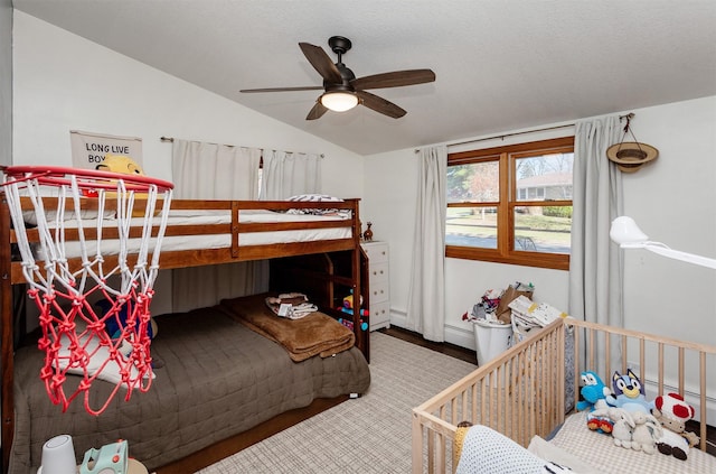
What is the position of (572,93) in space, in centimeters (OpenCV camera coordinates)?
(154, -103, 249)

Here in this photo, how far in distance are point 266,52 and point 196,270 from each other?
2.11 meters

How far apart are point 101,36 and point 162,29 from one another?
64 cm

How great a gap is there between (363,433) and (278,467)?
584 mm

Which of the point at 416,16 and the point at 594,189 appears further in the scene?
the point at 594,189

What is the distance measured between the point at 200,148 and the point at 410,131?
2.08 meters

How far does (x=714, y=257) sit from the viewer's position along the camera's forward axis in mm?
2330

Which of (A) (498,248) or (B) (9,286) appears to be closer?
(B) (9,286)

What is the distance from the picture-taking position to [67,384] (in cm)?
177

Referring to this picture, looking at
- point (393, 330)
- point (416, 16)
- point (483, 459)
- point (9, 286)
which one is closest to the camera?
point (483, 459)

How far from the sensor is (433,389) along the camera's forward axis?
285 cm

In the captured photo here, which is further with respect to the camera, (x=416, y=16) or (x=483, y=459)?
(x=416, y=16)

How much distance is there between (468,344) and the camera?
3660mm

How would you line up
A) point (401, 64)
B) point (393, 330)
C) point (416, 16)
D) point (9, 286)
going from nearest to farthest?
point (9, 286) → point (416, 16) → point (401, 64) → point (393, 330)

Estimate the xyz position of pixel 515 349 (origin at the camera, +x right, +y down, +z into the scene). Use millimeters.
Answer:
(783, 557, 1724)

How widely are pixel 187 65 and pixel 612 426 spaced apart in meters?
3.81

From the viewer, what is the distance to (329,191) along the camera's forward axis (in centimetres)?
435

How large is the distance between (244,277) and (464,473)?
10.3 ft

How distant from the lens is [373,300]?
4.09m

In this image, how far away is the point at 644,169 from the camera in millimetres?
2574

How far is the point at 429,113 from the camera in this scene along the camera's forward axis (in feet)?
10.3

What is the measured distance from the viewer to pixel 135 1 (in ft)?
7.14

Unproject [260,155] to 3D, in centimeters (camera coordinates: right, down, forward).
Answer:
(-105, -87, 370)
